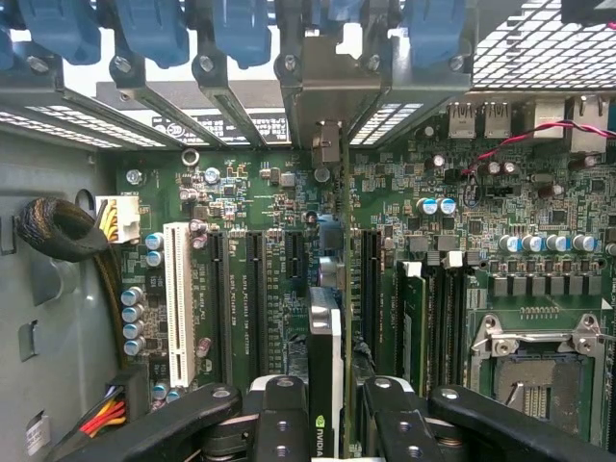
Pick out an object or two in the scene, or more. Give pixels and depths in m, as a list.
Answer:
- gpu (325, 337): 0.132 m
- green motherboard (259, 192): 0.203 m

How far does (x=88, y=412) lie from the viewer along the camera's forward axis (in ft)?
0.576

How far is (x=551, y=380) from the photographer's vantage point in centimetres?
21.1

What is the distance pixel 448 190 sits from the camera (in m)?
0.203

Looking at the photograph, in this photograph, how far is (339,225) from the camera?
0.149 m

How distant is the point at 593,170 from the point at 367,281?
13.7 cm

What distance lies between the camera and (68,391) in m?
0.172

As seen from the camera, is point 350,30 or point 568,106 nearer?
point 350,30

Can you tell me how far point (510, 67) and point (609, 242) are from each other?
0.436 feet

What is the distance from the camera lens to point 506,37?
110 millimetres

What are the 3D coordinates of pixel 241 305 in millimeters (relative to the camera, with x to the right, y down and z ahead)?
(-36, 38, 207)

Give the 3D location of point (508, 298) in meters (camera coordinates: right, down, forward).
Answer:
(0.112, 0.035, 0.209)

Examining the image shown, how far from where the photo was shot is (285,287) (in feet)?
0.680

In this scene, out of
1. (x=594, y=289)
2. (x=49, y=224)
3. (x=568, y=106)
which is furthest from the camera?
(x=594, y=289)

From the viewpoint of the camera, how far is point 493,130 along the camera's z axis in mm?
186

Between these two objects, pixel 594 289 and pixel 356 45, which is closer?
pixel 356 45

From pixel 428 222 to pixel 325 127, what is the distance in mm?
99

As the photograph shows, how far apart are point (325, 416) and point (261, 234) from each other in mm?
99
